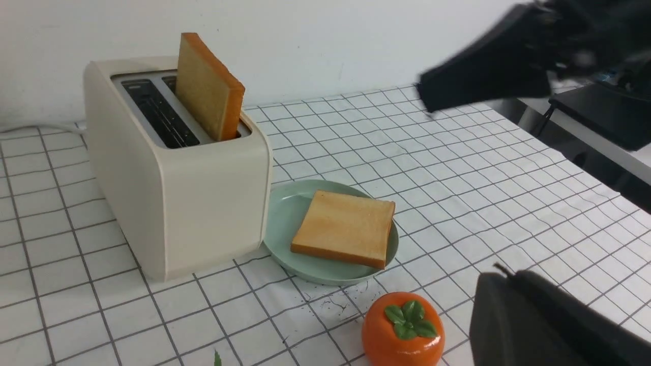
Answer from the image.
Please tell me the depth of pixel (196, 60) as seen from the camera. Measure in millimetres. ~458 mm
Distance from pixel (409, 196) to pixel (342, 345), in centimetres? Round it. ~30 cm
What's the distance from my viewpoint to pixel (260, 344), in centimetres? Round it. ~45 cm
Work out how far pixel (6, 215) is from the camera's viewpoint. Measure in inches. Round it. ~20 in
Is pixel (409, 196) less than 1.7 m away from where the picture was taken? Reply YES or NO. YES
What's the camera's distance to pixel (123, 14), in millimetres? ~631 mm
